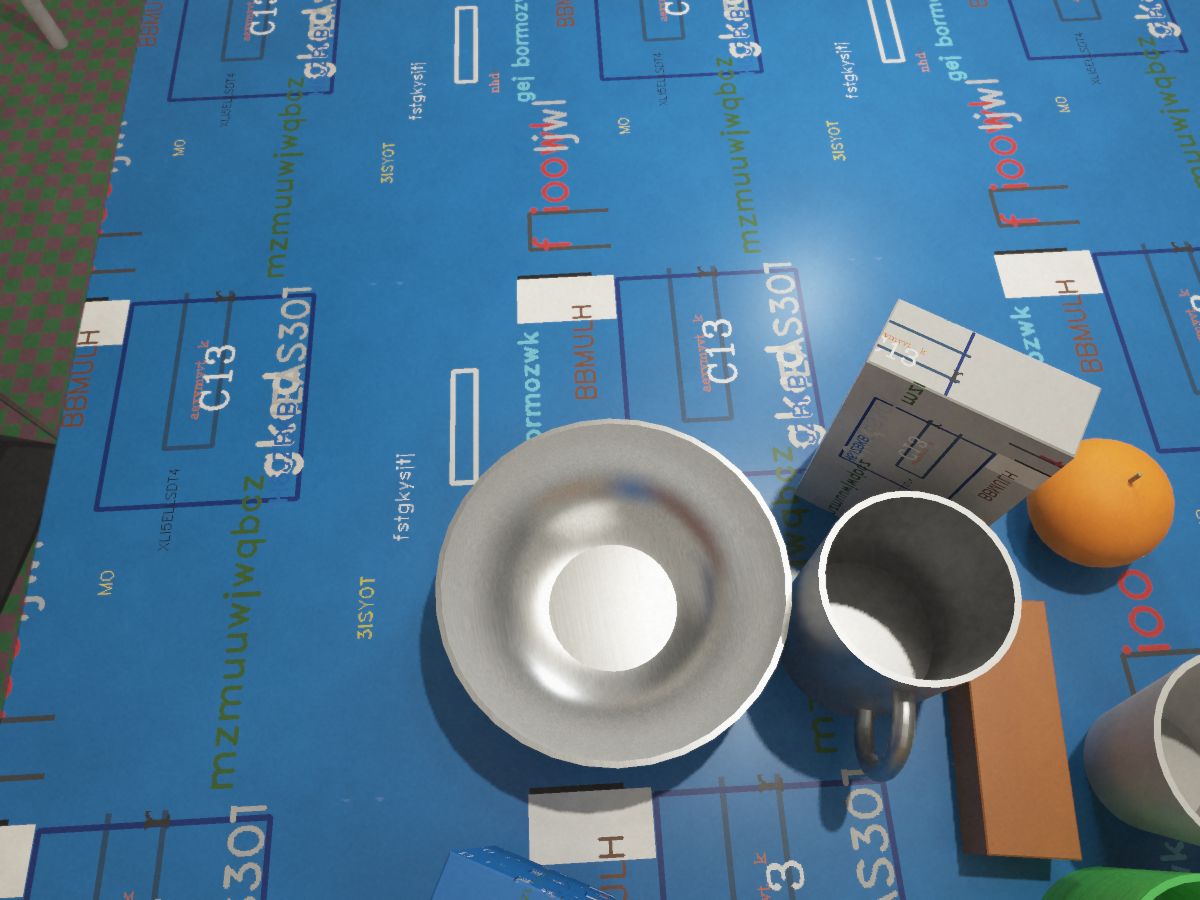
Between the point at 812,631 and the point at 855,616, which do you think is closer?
the point at 812,631

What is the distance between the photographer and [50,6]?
170.4cm

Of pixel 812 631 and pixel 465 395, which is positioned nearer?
pixel 812 631

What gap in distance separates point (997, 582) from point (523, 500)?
9.89 inches

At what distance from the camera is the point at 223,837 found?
0.469 metres

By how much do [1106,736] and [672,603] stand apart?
0.231m

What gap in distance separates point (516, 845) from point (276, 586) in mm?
202

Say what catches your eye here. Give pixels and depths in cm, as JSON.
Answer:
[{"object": "bowl", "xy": [613, 593], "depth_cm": 51.4}, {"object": "box", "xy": [947, 421], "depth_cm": 39.5}]

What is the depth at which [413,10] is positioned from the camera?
706mm

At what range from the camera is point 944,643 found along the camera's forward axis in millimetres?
482

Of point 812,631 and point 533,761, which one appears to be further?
point 533,761

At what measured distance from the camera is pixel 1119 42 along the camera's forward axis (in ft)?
2.252

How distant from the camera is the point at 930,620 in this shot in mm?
504

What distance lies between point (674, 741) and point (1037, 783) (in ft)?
0.599

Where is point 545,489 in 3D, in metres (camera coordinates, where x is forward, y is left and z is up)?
(0.516, 0.032, -0.023)

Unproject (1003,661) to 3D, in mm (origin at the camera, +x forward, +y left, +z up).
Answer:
(468, -213, -111)

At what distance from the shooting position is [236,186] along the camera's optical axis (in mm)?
638

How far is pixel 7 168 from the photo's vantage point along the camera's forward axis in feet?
5.084
